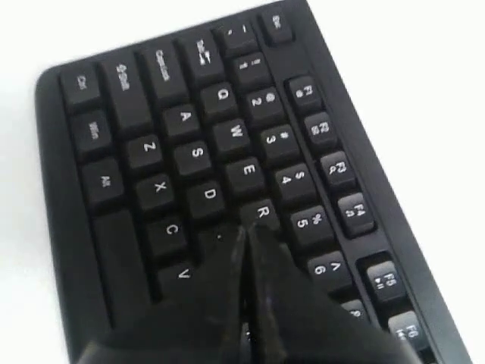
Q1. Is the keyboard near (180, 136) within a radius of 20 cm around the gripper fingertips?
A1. yes

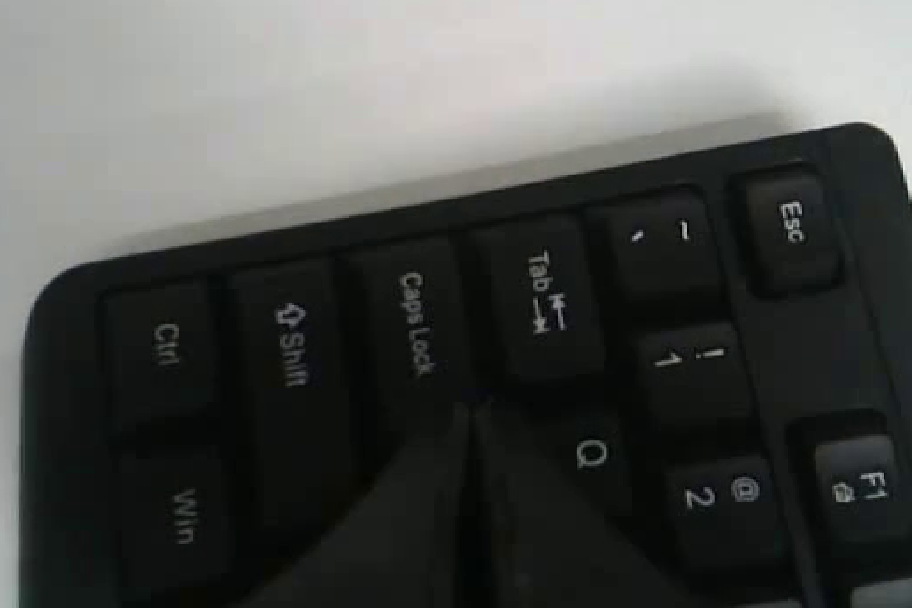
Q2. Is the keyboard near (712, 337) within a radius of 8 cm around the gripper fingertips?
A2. yes

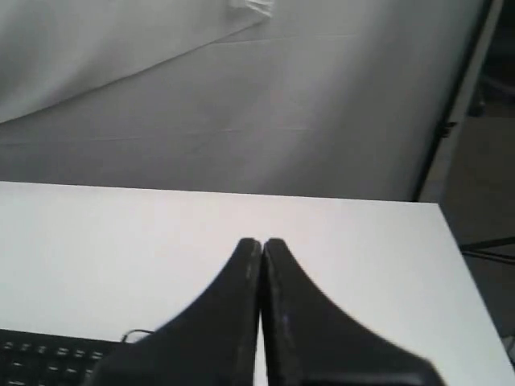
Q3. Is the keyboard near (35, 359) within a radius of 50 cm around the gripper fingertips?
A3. yes

